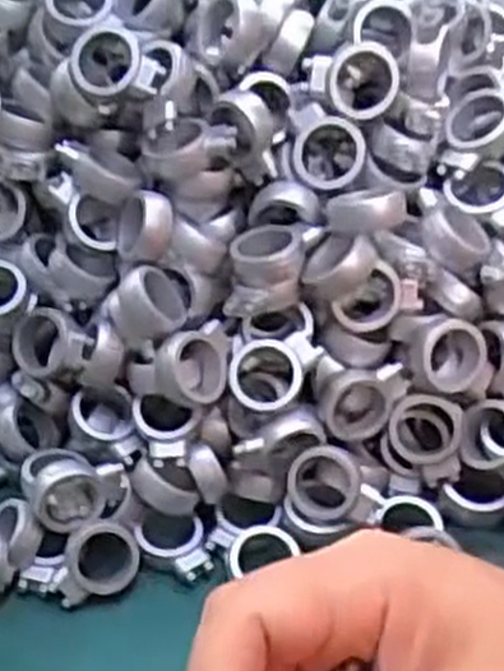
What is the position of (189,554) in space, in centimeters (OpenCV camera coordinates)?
(-2.2, 7.9, 36.1)

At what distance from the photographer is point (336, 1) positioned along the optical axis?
1.270 ft

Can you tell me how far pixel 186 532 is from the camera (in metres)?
0.371

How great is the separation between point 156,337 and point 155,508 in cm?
6.2

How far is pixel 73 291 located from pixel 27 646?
0.131 meters

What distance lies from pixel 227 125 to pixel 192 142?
16 millimetres

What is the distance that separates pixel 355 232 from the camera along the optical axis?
1.197 ft

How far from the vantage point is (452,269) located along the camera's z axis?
14.66 inches

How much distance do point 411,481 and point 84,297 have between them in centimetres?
13.9

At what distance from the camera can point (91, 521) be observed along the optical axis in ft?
1.164

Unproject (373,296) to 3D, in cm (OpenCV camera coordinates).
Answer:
(4.3, -1.3, 38.2)

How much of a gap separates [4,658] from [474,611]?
171 mm

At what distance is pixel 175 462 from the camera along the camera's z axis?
360 mm

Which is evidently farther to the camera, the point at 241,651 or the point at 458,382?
the point at 458,382

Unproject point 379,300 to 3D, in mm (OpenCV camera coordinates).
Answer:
(45, -12, 382)

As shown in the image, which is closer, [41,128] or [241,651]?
[241,651]

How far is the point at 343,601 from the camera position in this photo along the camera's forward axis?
0.233m

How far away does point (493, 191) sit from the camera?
0.400m

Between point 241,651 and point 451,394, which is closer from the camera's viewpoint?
point 241,651

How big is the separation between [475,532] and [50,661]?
0.536 feet

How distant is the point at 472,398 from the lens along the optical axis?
377 millimetres
